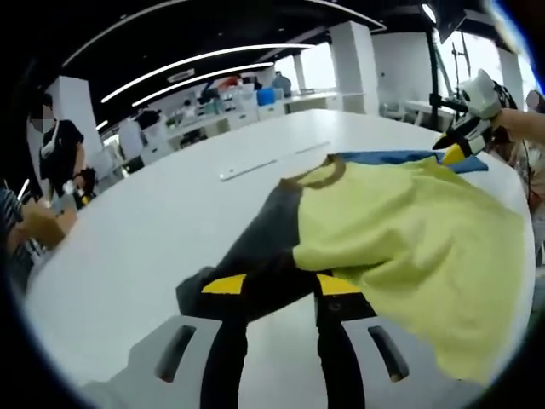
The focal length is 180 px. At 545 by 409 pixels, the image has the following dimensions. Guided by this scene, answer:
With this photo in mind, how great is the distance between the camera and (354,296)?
80mm

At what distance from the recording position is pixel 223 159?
0.488 meters

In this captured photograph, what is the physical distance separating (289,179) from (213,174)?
207 millimetres

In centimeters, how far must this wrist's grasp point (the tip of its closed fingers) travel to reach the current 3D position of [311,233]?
7.9

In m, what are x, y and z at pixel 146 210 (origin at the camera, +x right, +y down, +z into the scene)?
(-0.309, 0.023, 0.335)

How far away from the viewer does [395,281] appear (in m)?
0.110

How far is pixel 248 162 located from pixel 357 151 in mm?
259

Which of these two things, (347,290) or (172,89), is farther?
(172,89)

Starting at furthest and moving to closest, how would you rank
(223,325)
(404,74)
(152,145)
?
(404,74), (152,145), (223,325)

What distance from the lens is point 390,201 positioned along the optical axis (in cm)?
18.0

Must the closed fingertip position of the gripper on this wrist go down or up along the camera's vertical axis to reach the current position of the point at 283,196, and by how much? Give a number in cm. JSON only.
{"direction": "up", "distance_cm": 5.6}

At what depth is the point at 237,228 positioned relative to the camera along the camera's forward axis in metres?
0.232

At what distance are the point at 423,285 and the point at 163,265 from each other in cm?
29.4

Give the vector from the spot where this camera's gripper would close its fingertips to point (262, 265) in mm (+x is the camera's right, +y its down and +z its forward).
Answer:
(-12, 6, 25)

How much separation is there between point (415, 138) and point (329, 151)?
1.002 ft

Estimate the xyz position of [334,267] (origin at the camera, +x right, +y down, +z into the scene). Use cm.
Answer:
(4.3, 5.3, 13.2)

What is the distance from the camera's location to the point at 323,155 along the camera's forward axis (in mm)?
385

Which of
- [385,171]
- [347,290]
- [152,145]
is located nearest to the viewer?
[347,290]

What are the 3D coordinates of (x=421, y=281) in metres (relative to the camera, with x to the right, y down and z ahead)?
(0.122, 0.070, 0.108)

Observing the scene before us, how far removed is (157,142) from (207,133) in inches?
110.86

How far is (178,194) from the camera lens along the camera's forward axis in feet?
1.181

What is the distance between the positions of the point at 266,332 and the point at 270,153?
15.65 inches

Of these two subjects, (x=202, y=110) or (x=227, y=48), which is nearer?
(x=227, y=48)

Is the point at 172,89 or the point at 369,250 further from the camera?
the point at 172,89

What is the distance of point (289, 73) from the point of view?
5114mm

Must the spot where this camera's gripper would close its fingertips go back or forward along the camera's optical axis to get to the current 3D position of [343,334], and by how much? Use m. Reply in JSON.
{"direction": "back", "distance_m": 0.070}

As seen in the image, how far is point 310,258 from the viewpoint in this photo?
13.6 centimetres
